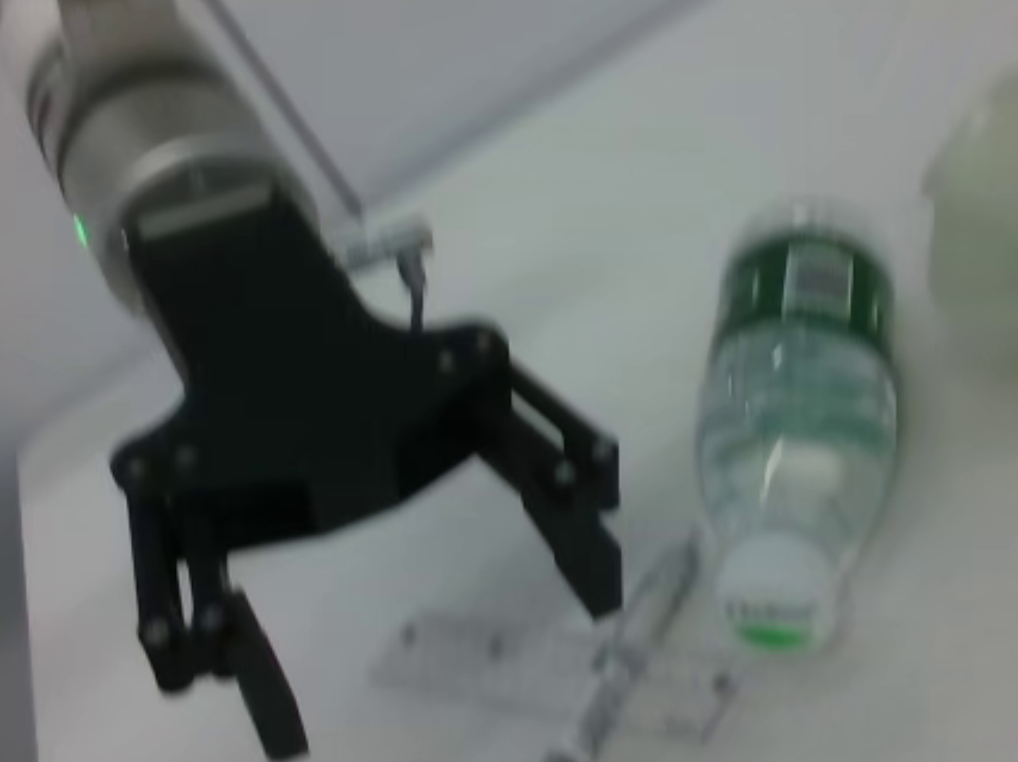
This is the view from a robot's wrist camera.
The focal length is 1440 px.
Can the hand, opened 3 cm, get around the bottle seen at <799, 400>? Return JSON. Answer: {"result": false}
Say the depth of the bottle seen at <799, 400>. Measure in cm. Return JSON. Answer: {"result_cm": 42.1}
